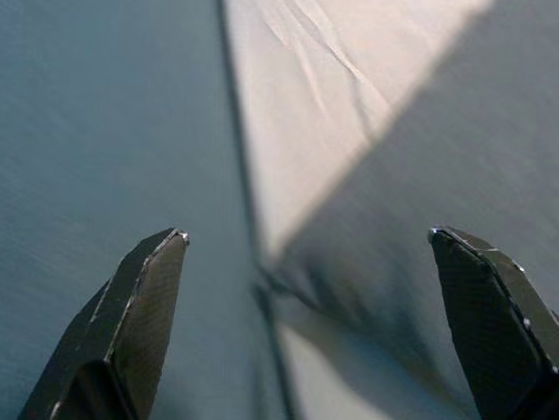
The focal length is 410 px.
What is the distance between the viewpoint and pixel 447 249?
4.05 inches

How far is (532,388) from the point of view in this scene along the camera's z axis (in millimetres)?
68

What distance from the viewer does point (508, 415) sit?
0.076 metres

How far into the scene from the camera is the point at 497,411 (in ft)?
0.262

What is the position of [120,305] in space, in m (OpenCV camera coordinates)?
(-0.029, 0.017, 0.075)

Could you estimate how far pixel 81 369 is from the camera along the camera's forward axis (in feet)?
0.218

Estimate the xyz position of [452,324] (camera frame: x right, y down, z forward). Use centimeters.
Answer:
(4.2, 2.8, 9.9)

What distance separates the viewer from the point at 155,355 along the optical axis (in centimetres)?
8.6

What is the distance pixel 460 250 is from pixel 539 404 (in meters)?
0.035

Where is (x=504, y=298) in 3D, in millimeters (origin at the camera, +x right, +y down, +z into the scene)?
(42, 17, 77)

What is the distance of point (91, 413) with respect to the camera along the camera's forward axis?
69mm

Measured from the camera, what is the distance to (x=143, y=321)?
0.079m

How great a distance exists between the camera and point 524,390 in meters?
0.070
